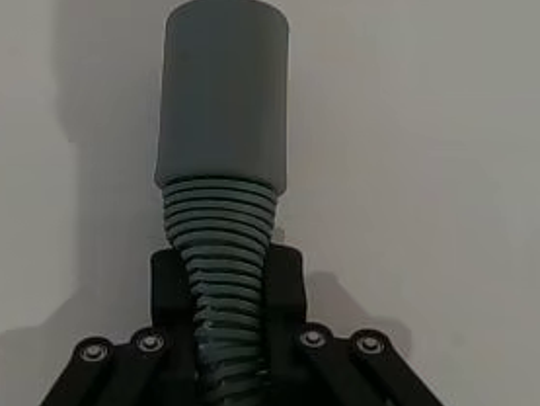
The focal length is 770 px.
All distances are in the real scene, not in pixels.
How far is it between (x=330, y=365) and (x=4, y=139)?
9.7cm

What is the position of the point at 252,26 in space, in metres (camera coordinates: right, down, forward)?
(-0.004, -0.040, 0.174)

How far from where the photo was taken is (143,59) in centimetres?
19.1

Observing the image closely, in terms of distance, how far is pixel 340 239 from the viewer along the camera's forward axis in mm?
184

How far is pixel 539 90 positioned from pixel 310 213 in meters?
0.06

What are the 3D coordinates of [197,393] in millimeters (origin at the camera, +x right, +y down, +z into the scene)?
(-15, 38, 155)

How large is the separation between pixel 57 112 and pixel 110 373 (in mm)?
71

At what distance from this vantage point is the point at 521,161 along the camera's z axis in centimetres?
18.8

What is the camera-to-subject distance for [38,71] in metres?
0.19

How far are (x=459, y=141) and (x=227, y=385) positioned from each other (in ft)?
0.27

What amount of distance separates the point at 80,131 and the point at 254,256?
57 millimetres

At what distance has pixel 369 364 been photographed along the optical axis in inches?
6.04

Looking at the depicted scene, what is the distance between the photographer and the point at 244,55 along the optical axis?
172mm

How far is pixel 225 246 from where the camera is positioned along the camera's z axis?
0.540ft

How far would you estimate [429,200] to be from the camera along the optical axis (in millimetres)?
186

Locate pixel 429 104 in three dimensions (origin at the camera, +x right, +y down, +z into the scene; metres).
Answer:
(0.038, -0.024, 0.190)

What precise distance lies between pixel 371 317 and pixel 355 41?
6.8cm

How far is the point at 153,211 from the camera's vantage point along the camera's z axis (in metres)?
0.18
